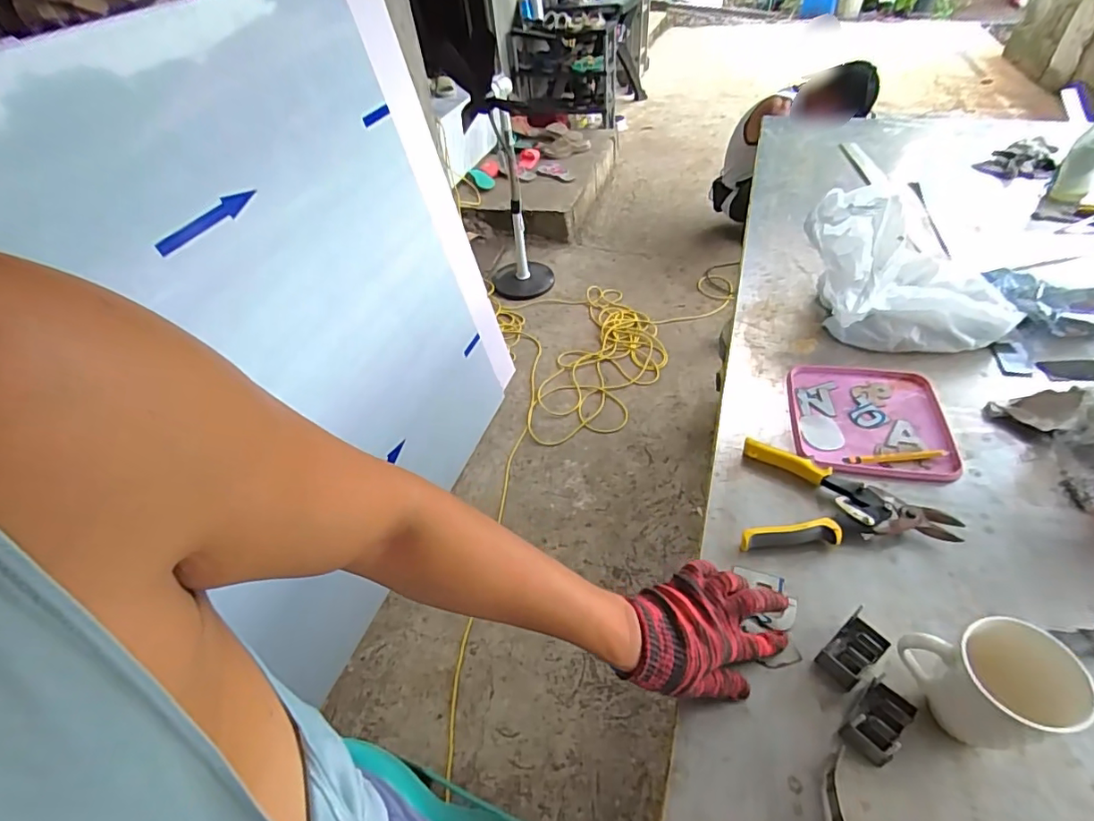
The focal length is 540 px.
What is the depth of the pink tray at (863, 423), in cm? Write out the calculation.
Endpoints: (789, 418), (951, 432)
True size ≈ 21.9 cm
Size in the image = √((951 − 789)² + (432 − 418)²) = 163 px
Depth = focal length × true size / size in the image = 540 × 21.9 / 163 = 72.6 cm
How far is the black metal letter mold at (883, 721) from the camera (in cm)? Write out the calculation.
Endpoints: (901, 695), (857, 752)
True size ≈ 6.1 cm
Size in the image = √((901 − 857)² + (752 − 695)²) = 72 px
Depth = focal length × true size / size in the image = 540 × 6.1 / 72 = 45.8 cm
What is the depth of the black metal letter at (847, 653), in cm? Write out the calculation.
Endpoints: (873, 628), (829, 676)
True size ≈ 6.2 cm
Size in the image = √((873 − 829)² + (676 − 628)²) = 65 px
Depth = focal length × true size / size in the image = 540 × 6.2 / 65 = 51.5 cm
